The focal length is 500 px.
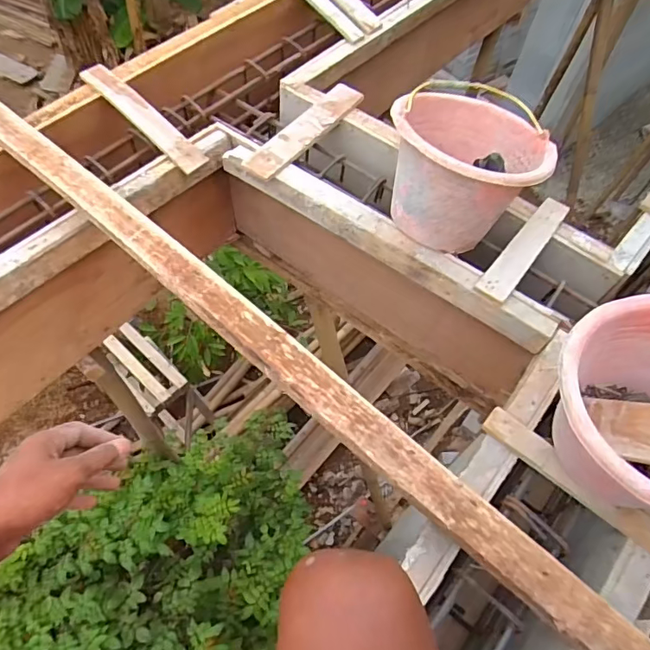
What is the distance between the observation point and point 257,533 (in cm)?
199.4

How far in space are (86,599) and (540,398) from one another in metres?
1.424

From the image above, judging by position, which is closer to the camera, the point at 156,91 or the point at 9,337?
the point at 9,337

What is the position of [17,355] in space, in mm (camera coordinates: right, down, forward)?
(-627, 63, 1015)

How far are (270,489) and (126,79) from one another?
1.589 m

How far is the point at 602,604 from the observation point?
60.5 centimetres

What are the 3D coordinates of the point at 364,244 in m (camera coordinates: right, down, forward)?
(0.075, -0.155, 0.952)

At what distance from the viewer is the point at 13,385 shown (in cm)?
105.4

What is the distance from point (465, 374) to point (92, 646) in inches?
51.21

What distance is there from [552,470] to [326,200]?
60.4 cm

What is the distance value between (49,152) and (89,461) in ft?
2.222

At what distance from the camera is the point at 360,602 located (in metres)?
0.371

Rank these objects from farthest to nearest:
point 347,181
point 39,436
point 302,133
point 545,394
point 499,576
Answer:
point 347,181
point 302,133
point 545,394
point 499,576
point 39,436

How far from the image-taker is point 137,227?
82.0 cm

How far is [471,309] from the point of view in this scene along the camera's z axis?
2.980 feet

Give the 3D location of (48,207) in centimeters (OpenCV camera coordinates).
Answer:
(-54.2, -23.1, 97.6)

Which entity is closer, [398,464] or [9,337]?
[398,464]

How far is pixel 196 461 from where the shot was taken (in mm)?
1669

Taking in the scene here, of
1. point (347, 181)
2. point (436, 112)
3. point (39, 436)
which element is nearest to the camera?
point (39, 436)

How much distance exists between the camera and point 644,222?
0.956 m

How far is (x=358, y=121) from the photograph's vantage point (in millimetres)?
1062

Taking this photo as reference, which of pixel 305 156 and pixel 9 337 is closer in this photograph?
pixel 9 337

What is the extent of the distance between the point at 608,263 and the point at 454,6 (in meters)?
0.958
